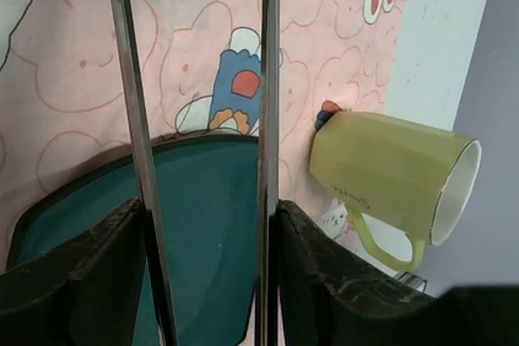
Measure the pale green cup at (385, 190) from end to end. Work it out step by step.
True size ≈ 12.3 cm
Endpoints: (310, 170), (462, 211)
Size in the image = √((462 − 310)² + (211 − 170)²) = 157 px
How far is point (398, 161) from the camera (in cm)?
34.1
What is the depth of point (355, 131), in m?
0.37
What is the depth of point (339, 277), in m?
0.09
